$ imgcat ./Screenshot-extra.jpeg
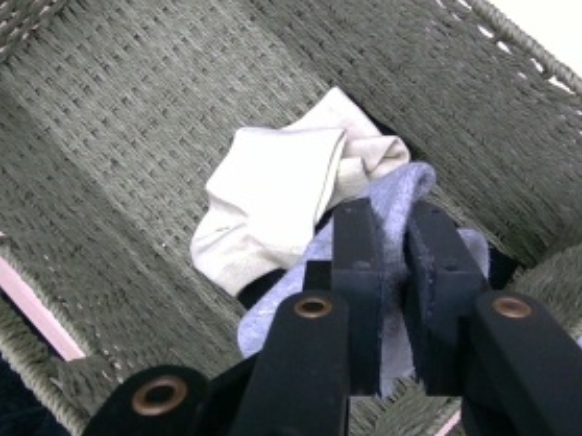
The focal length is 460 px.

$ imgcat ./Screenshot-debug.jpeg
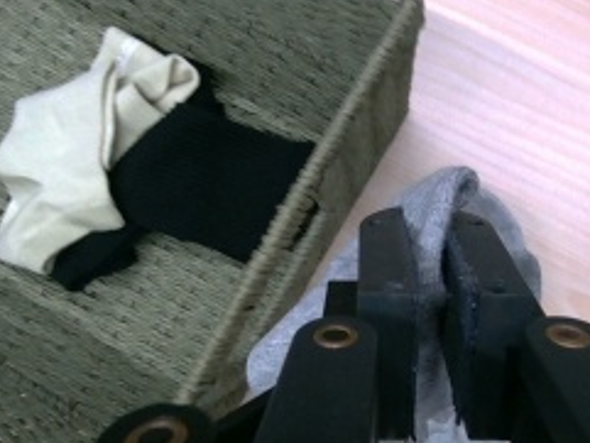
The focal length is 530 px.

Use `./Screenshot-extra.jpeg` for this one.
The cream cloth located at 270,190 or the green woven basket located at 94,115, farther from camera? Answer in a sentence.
Looking at the cream cloth located at 270,190 and the green woven basket located at 94,115, the one further back is the green woven basket.
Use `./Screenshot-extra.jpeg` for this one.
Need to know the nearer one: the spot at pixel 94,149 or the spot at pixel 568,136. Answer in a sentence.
Between the spot at pixel 94,149 and the spot at pixel 568,136, the one closer to the camera is the spot at pixel 568,136.
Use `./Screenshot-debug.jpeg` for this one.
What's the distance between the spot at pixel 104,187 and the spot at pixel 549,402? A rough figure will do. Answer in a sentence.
Measured in 3D, the distance from the spot at pixel 104,187 to the spot at pixel 549,402 is 275 millimeters.
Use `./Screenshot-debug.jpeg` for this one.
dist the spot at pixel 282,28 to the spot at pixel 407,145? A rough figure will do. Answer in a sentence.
The spot at pixel 407,145 lies at a distance from the spot at pixel 282,28 of about 100 millimeters.
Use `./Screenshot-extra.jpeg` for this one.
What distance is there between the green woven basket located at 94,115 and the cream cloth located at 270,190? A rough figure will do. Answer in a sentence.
The direct distance between the green woven basket located at 94,115 and the cream cloth located at 270,190 works out to 154 millimeters.
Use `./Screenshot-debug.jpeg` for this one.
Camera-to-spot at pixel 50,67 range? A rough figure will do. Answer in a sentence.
Along the camera's viewing axis, the spot at pixel 50,67 is 361 millimeters out.
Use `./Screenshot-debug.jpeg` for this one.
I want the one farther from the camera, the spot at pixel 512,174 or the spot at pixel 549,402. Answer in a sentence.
Depth comparison of the spot at pixel 512,174 and the spot at pixel 549,402: the farther is the spot at pixel 512,174.
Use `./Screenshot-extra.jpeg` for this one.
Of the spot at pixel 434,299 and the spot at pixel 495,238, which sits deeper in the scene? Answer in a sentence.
Comparing the spot at pixel 495,238 and the spot at pixel 434,299, the more distant object is the spot at pixel 495,238.
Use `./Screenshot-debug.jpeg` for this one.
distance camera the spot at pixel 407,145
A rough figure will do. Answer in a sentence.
In camera coordinates, the spot at pixel 407,145 has a depth of 315 millimeters.
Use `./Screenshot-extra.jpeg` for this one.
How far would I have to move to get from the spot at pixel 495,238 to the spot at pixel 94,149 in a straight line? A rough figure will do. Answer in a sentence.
The distance separating the spot at pixel 495,238 and the spot at pixel 94,149 is roughly 287 millimeters.
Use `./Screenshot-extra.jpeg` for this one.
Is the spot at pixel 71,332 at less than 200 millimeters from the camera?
no
